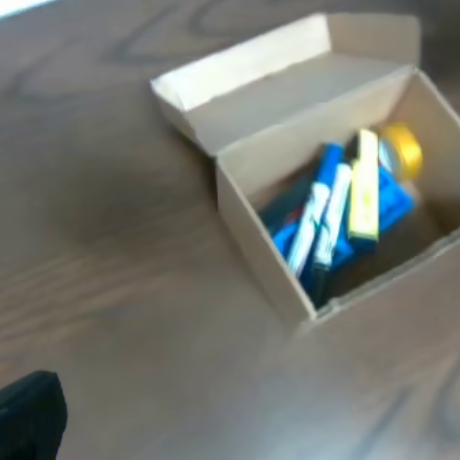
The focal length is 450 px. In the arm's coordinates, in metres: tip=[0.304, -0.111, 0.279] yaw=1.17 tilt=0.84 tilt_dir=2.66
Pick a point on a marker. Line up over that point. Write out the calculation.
Marker: pixel (321, 189)
Spot straight below the gripper: (230, 410)
Offset right in the picture ≈ 0.070 m
Offset up in the picture ≈ 0.179 m
Picture right, in the arm's axes = (cos(yaw), sin(yaw)) = (cos(1.17), sin(1.17)) = (0.390, 0.921)
Picture up, in the arm's axes = (-sin(yaw), cos(yaw)) = (-0.921, 0.390)
Move = offset right · picture right + offset up · picture up = 0.070 · (0.390, 0.921) + 0.179 · (-0.921, 0.390) = (-0.138, 0.134) m
New position = tip + move = (0.304, -0.111) + (-0.138, 0.134) = (0.166, 0.023) m
Distance to move = √((-0.138)² + 0.134²) = 0.192 m
Lined up already (within 0.02 m)? 0.192 ≥ 0.02, so no
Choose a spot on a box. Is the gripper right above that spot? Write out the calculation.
Box: pixel (321, 80)
Spot straight below the gripper: (230, 410)
Offset right in the picture ≈ 0.070 m
Offset up in the picture ≈ 0.284 m
Picture right, in the arm's axes = (cos(yaw), sin(yaw)) = (cos(1.17), sin(1.17)) = (0.390, 0.921)
Picture up, in the arm's axes = (-sin(yaw), cos(yaw)) = (-0.921, 0.390)
Move = offset right · picture right + offset up · picture up = 0.070 · (0.390, 0.921) + 0.284 · (-0.921, 0.390) = (-0.234, 0.175) m
New position = tip + move = (0.304, -0.111) + (-0.234, 0.175) = (0.070, 0.064) m
Distance to move = √((-0.234)² + 0.175²) = 0.292 m
Lined up (within 0.02 m)? 0.292 ≥ 0.02, so no
